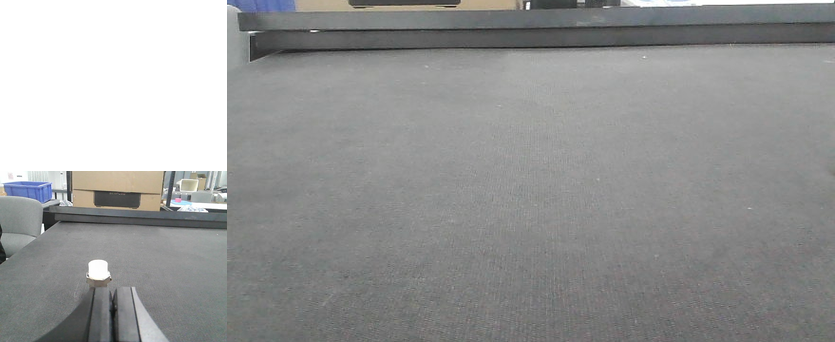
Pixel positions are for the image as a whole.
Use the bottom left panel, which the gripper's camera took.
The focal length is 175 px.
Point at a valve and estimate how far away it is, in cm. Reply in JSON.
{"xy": [98, 273], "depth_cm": 28.6}
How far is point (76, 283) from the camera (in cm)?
40.8
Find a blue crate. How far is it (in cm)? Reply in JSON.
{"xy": [28, 190], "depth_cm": 145.7}
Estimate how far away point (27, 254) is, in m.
0.546
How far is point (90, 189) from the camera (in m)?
0.904
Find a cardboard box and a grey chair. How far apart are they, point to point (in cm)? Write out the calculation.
Cardboard box: at (117, 189), depth ≈ 90.4 cm
Grey chair: at (19, 220), depth ≈ 115.3 cm
Offset across the image ≈ 63.5 cm
Depth offset = 115.3 − 90.4 = 24.9 cm
Distance = √(offset across the image² + depth offset²) = √(63.5² + 24.9²) = 68.2 cm
